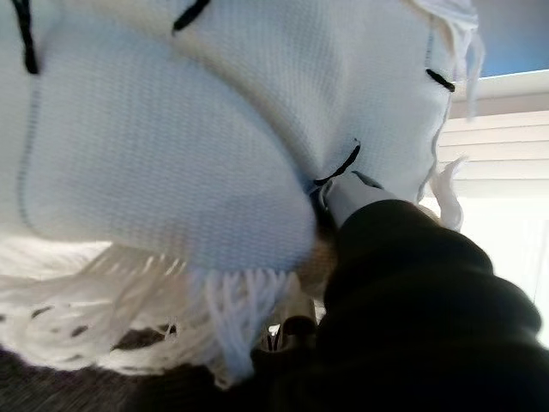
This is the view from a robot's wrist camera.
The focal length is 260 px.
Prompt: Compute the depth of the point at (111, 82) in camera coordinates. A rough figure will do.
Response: ~0.06 m

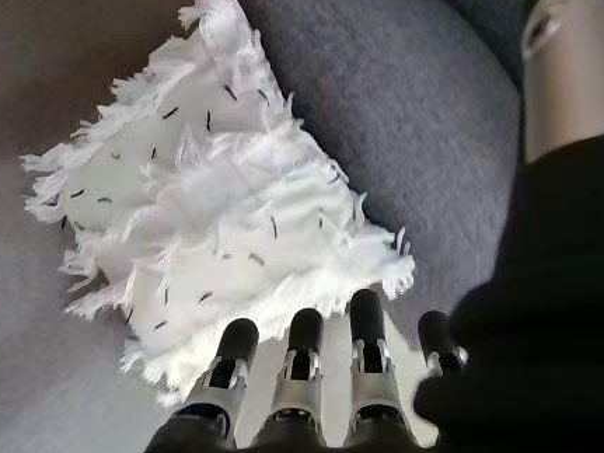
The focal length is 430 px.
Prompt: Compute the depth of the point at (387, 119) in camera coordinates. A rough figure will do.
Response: ~0.53 m

